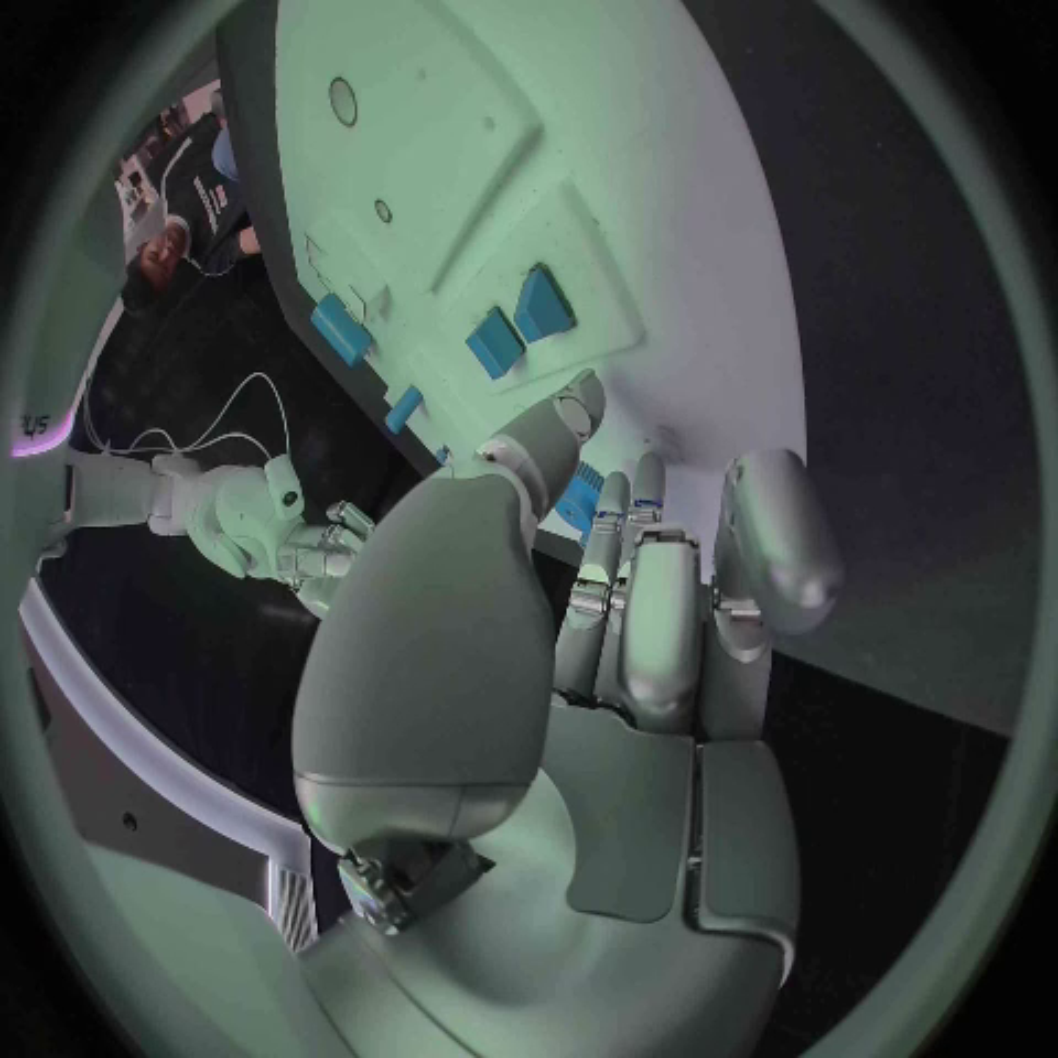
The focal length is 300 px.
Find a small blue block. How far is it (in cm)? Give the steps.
Pixel: (494, 342)
Endpoints: (480, 322), (511, 368)
Apparent size = √((511 − 480)² + (368 − 322)²) = 55 px
Physical size ≈ 2.2 cm
Distance from the camera = focal length × physical size ÷ apparent size = 300 × 2.2 ÷ 55 = 12.0 cm
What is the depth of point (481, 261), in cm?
11.6
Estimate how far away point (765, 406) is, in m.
0.083
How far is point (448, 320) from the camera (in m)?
0.154
